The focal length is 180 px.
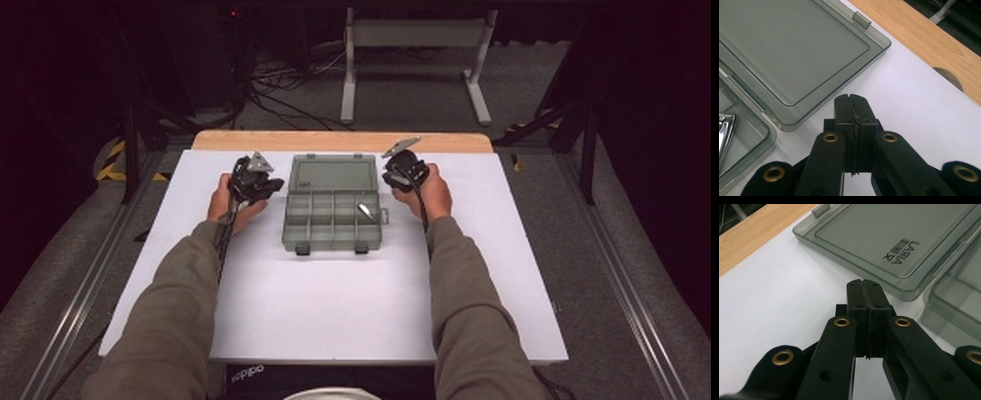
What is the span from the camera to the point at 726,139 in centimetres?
11.1

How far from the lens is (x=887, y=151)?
65 millimetres

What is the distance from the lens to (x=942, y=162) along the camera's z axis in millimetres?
151

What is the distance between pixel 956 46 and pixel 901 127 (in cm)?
16.8

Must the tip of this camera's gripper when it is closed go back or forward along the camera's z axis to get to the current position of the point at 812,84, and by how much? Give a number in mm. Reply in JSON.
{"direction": "forward", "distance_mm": 34}

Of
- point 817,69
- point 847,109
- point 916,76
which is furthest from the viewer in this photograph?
point 916,76

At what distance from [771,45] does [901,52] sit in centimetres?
13.0

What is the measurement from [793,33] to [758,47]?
36mm

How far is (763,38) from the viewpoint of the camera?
0.153 m

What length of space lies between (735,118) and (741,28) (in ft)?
0.284

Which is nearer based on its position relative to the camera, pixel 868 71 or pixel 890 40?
pixel 868 71

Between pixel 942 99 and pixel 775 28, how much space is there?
174mm

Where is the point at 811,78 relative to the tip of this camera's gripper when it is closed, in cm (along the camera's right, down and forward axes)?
(-3.1, -2.5, 3.6)

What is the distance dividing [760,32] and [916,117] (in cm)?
16.1

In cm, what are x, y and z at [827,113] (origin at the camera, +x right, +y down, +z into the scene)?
(-1.8, 1.3, 14.3)

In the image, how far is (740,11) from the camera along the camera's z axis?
0.159m

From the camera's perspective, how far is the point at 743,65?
0.446 feet

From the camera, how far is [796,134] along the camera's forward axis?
12.9 cm

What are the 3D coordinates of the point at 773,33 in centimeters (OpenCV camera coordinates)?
(-7.1, -6.1, 15.9)

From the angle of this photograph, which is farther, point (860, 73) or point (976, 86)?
point (976, 86)

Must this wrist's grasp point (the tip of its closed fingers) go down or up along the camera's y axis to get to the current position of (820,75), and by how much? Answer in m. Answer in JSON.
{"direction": "up", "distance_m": 0.028}

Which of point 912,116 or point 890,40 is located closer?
point 912,116

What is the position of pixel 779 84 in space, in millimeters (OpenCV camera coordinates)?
(-57, -11, 138)

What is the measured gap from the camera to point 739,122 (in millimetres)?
119

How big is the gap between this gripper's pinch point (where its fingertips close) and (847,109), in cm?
2.0

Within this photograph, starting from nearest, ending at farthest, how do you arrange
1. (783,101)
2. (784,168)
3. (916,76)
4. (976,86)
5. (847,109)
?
1. (784,168)
2. (847,109)
3. (783,101)
4. (916,76)
5. (976,86)

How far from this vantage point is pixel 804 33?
0.169 meters
